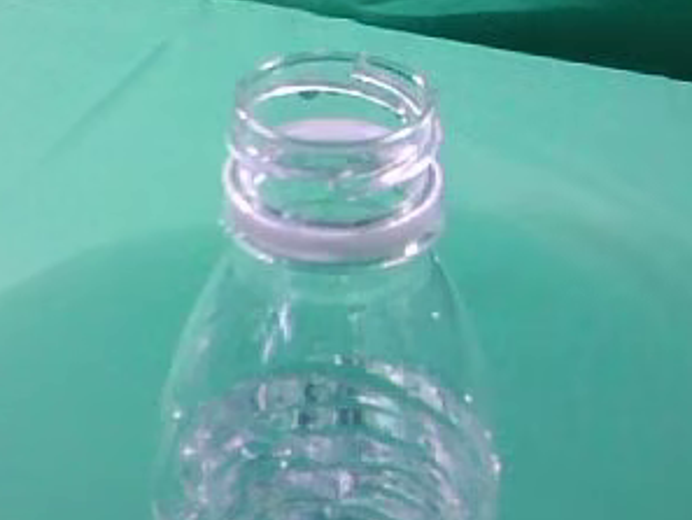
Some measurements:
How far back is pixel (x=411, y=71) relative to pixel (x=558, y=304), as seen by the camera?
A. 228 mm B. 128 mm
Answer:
B. 128 mm
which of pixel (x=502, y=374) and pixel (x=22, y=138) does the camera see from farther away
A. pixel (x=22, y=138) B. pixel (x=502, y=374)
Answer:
A. pixel (x=22, y=138)
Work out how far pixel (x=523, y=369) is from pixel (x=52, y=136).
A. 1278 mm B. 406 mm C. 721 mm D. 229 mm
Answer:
D. 229 mm
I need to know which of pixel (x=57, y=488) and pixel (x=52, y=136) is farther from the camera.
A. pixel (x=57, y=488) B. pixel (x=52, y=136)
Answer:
B. pixel (x=52, y=136)
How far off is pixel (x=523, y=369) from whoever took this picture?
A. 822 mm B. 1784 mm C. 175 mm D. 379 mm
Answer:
D. 379 mm
